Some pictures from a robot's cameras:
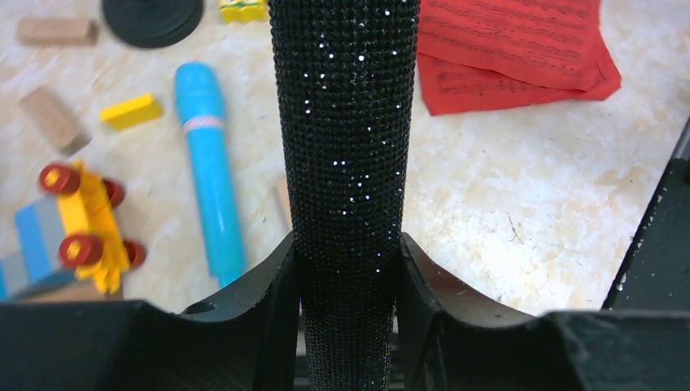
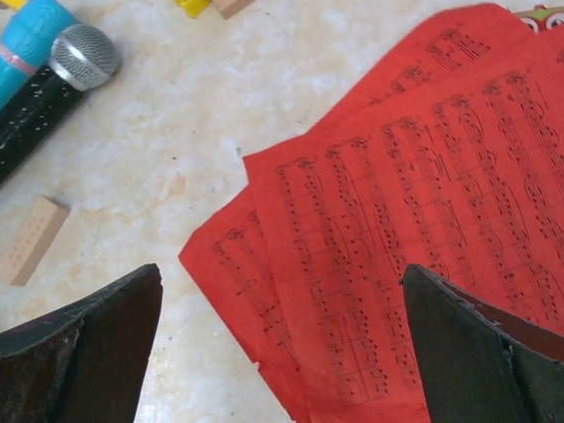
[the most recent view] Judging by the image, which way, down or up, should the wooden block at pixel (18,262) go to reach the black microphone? up
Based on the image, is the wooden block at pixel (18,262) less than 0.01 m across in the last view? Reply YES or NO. NO
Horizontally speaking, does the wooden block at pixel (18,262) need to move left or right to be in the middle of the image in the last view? right
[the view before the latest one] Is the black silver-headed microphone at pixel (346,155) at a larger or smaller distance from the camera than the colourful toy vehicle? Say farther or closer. closer
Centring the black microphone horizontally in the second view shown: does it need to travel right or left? right
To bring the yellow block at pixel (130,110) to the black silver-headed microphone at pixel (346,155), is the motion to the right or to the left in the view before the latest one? right
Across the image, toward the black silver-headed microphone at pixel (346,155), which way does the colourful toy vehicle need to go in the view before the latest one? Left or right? right
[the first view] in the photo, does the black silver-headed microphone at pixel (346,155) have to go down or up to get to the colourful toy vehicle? down
